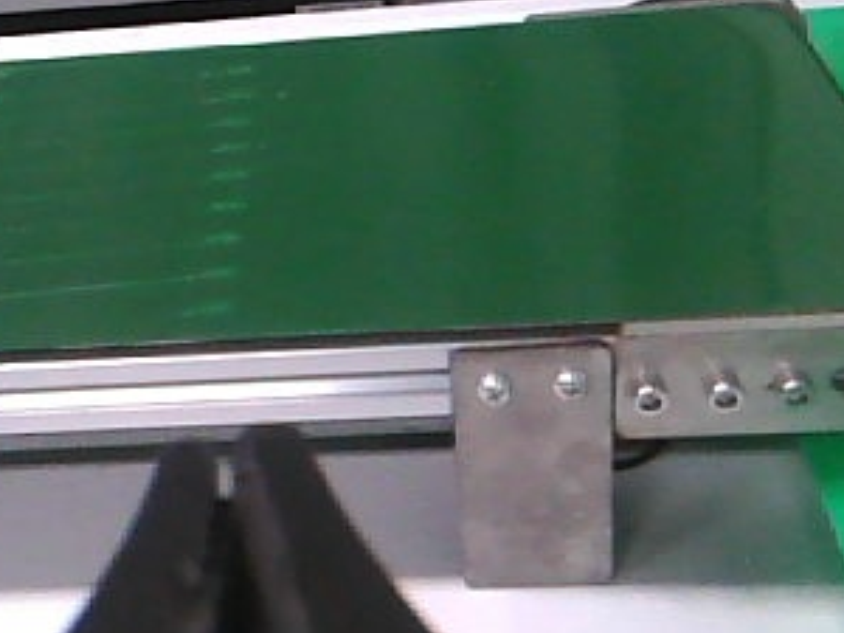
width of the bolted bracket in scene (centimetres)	3.3
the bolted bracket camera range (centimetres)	29.8
